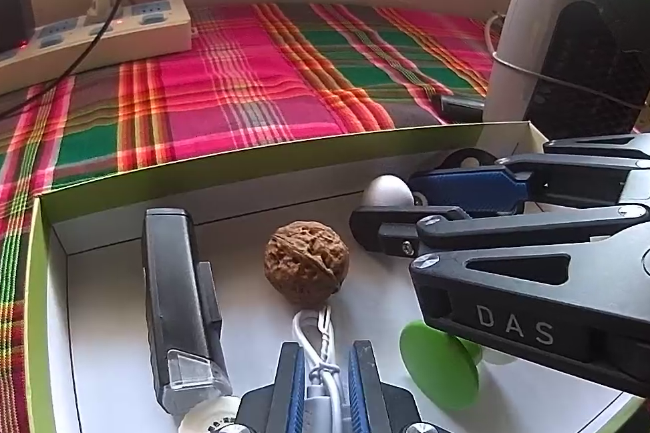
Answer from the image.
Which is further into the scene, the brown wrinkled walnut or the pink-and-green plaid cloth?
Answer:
the pink-and-green plaid cloth
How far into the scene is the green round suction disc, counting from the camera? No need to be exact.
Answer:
12 centimetres
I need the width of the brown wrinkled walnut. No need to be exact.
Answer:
3 centimetres
